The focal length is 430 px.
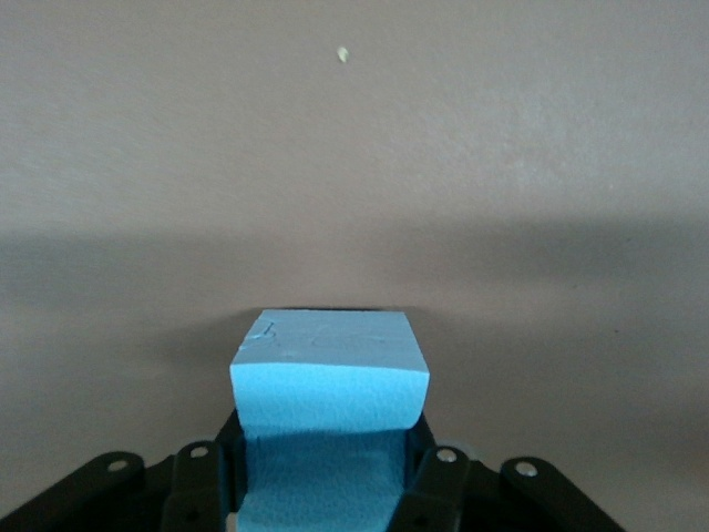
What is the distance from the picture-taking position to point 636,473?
22.2 centimetres

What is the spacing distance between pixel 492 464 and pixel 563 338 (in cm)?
7.2

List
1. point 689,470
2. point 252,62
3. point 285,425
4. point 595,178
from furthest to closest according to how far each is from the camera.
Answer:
point 689,470
point 595,178
point 252,62
point 285,425

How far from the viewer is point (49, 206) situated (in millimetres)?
176

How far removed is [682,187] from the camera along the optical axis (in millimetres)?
200

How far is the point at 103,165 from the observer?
17.6cm

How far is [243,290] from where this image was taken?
0.188 m

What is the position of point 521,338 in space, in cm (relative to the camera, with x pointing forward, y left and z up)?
(20.7, -7.9, -3.3)

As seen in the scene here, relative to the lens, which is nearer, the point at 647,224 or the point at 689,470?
the point at 647,224

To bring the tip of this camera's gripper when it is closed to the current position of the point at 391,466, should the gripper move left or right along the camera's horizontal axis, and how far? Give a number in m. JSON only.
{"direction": "right", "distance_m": 0.021}

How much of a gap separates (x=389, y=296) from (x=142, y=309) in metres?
0.109

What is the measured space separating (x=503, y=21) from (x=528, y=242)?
9.6cm

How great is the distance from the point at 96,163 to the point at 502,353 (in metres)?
0.199

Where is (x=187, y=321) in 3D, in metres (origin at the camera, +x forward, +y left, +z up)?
(0.189, 0.075, -0.023)

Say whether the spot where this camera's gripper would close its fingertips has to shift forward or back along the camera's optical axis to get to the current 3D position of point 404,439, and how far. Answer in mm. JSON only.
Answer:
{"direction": "back", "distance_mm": 34}

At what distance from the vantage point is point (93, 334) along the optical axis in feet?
0.610

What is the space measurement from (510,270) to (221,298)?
0.437ft

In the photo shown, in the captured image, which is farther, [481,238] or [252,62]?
[481,238]

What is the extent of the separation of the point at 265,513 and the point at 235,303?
8.7cm

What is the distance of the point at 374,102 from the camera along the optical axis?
180 millimetres

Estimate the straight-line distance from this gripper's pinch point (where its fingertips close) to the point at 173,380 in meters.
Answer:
0.079

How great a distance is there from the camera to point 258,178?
0.602ft

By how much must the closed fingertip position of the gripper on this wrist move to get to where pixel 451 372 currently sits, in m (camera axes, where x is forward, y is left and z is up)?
(0.038, -0.054, 0.014)

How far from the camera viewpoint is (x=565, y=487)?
0.335 ft

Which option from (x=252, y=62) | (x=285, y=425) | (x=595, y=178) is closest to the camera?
(x=285, y=425)

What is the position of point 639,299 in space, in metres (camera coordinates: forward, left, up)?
(0.212, -0.140, -0.014)

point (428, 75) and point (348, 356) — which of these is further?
point (428, 75)
